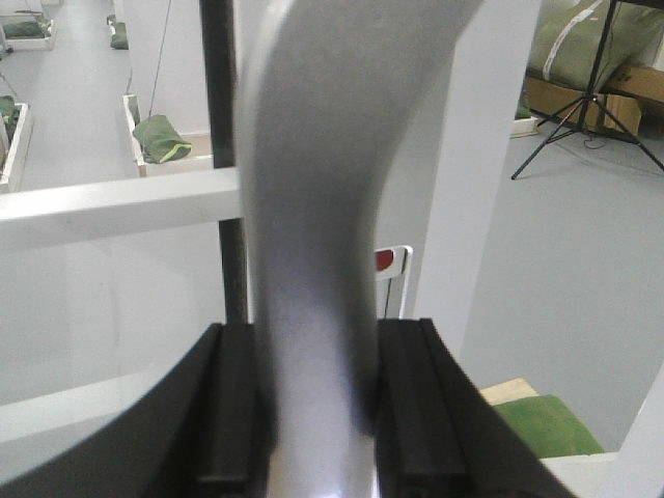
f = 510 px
depth at the spot at (208, 370) - 95 millimetres
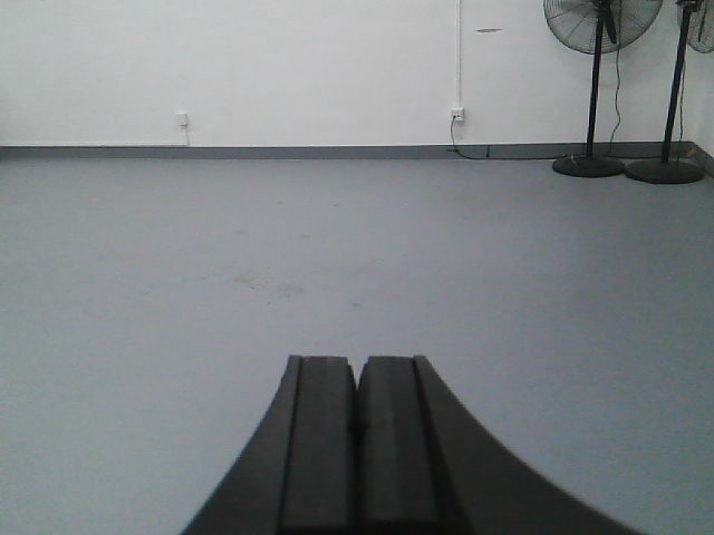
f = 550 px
depth at the spot at (78, 81) - 4259 millimetres
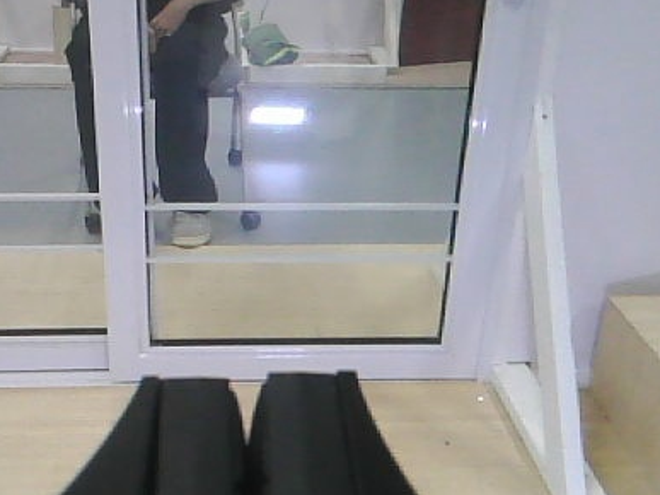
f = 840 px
depth at the spot at (311, 366) - 1608 millimetres
